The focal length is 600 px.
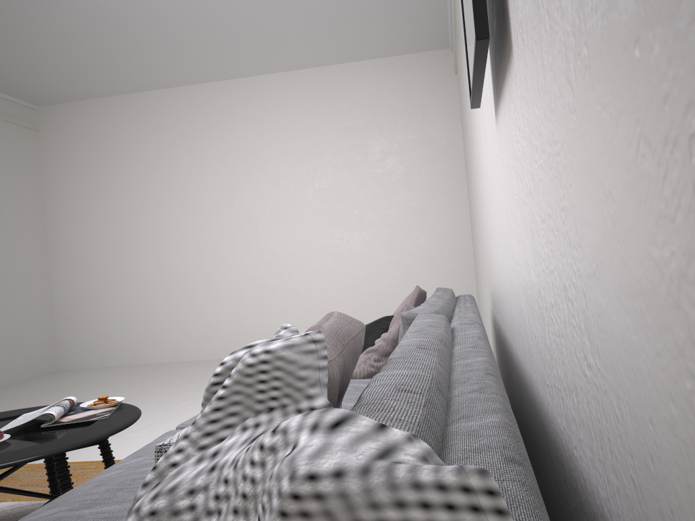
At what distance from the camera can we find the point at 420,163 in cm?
664

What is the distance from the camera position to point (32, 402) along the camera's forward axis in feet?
17.1

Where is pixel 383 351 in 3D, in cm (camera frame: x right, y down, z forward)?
(5, 37, 249)

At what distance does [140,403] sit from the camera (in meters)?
4.76

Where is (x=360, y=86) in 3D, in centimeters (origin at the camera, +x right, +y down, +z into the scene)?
(-13, -196, 673)

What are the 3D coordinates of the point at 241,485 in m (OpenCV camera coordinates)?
(-0.11, 0.19, 0.52)

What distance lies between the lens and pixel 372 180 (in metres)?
6.71

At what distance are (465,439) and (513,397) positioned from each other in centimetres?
151

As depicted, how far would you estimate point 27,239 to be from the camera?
22.9 ft

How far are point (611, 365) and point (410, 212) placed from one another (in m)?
6.10

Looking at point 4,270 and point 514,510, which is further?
point 4,270

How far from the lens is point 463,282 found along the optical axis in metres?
6.57

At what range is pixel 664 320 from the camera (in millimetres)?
423

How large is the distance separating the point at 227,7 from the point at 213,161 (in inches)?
87.1

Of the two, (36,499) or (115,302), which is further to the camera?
(115,302)

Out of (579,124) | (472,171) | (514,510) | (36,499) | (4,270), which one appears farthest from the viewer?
(4,270)

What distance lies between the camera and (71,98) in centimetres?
713

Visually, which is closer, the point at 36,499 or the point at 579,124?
the point at 579,124

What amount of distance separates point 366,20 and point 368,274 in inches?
104

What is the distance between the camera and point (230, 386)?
27.6 inches

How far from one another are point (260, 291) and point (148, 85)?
8.85 ft

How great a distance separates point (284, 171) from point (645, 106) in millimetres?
6610

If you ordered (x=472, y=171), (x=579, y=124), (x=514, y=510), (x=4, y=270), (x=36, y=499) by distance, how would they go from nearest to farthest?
1. (x=514, y=510)
2. (x=579, y=124)
3. (x=36, y=499)
4. (x=472, y=171)
5. (x=4, y=270)
